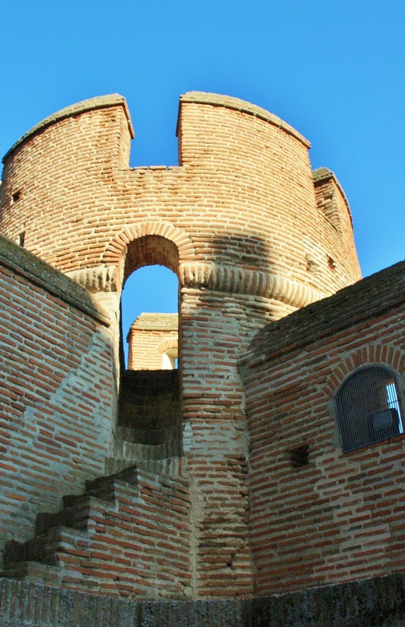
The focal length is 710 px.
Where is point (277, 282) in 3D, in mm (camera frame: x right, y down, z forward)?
(1040, -433, 9943)

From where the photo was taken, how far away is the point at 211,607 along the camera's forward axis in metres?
4.47

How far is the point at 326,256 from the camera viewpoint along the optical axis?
11414 mm

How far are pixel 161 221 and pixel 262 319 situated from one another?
6.65 ft

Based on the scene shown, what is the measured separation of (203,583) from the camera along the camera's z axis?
7.50m

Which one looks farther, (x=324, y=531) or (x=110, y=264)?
(x=110, y=264)

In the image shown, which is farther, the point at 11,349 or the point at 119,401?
the point at 119,401

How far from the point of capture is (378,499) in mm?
6912

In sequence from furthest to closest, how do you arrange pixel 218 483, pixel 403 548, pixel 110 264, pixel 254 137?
pixel 254 137
pixel 110 264
pixel 218 483
pixel 403 548

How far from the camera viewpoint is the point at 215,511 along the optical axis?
7.96m

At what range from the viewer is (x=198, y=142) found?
11.1 metres

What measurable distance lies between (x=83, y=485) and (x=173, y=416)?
2.16 meters

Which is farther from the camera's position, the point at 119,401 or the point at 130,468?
the point at 119,401

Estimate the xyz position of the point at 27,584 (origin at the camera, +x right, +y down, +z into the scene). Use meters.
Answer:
(-0.93, 1.45, 3.74)

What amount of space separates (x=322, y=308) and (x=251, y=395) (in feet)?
4.54

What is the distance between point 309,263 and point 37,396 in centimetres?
497

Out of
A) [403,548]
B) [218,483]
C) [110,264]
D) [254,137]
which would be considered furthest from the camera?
[254,137]

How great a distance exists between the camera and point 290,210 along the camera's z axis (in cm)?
1106

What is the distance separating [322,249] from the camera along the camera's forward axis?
37.3 ft

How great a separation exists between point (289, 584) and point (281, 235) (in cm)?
520

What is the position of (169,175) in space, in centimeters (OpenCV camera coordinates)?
(-50, -205, 1061)

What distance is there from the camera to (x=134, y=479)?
737cm

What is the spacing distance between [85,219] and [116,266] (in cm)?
102
